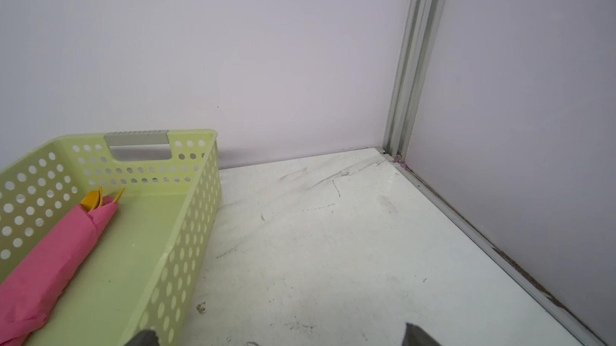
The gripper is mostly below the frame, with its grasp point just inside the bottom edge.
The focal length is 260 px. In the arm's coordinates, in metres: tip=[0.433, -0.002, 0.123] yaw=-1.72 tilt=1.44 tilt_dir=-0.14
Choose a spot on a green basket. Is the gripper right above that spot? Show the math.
Green basket: pixel (127, 292)
Spot straight below the gripper: below the picture
Error right in the picture: about -0.140 m
Error up in the picture: about 0.098 m
Picture right, in the arm's axes = (cos(yaw), sin(yaw)) = (cos(-1.72), sin(-1.72)) = (-0.149, -0.989)
Picture up, in the arm's axes = (-sin(yaw), cos(yaw)) = (0.989, -0.149)
Move = error right * picture right + error up * picture up = -0.140 * (-0.149, -0.989) + 0.098 * (0.989, -0.149) = (0.118, 0.124) m
Target = tip + move = (0.433, -0.002) + (0.118, 0.124) = (0.551, 0.122) m
Distance to move = sqrt(0.118^2 + 0.124^2) = 0.171 m
Lined up (within 0.02 m)? 0.171 >= 0.02, so no
